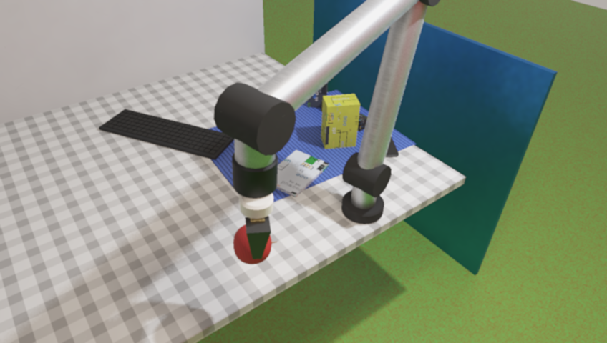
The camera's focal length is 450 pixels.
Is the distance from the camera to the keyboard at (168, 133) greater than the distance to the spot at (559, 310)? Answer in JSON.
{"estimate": false}
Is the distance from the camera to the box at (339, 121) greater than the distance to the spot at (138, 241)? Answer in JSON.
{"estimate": true}
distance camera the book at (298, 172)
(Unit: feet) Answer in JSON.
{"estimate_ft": 4.2}
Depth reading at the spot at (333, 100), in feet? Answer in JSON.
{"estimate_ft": 4.4}
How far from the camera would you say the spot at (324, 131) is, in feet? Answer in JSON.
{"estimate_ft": 4.5}
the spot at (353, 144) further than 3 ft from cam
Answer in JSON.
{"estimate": true}
